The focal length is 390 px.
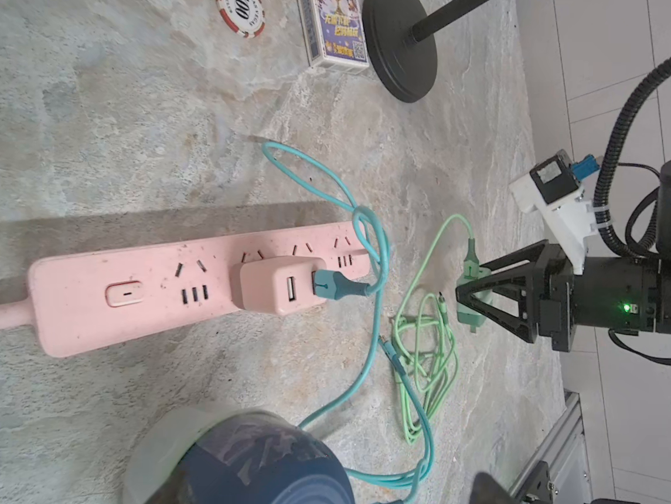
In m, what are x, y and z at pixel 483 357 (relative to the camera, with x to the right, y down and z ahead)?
(0.191, 0.129, 0.507)

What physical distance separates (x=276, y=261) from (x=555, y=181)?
25.4cm

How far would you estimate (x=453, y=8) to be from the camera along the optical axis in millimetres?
372

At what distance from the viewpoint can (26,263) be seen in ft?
0.624

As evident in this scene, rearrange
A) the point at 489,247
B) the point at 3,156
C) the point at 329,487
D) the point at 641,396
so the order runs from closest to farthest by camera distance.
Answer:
1. the point at 329,487
2. the point at 3,156
3. the point at 489,247
4. the point at 641,396

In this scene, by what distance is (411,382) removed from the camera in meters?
0.392

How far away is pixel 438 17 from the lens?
1.263 feet

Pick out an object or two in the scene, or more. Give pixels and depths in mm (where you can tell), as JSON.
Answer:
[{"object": "teal cable", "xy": [377, 321]}, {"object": "pink adapter", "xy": [280, 287], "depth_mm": 206}]

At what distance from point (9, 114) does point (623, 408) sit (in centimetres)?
91.7

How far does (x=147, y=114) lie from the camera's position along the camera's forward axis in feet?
0.777

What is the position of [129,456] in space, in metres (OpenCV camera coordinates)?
(-0.114, 0.106, 0.214)

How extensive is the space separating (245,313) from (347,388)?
118 millimetres

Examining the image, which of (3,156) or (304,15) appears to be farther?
(304,15)

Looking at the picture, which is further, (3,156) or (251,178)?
(251,178)

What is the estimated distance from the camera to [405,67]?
0.406 metres

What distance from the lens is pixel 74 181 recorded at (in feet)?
0.680

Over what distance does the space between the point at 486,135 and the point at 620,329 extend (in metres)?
0.315

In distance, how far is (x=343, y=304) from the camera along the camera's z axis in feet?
1.110
